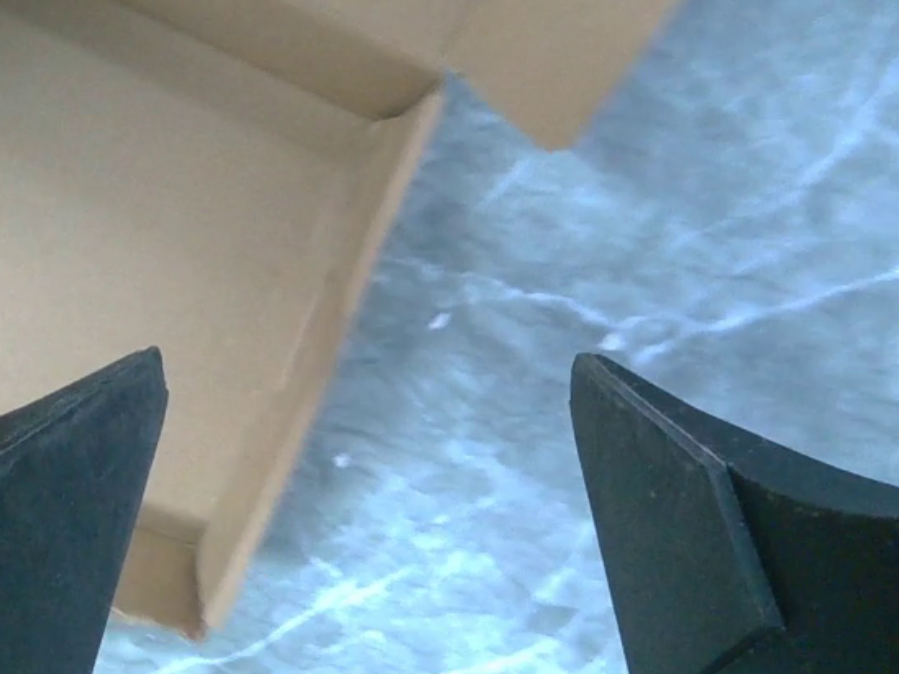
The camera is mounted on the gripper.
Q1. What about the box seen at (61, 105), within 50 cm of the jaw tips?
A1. Yes

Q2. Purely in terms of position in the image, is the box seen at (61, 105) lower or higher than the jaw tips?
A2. Higher

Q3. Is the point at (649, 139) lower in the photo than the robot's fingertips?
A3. No

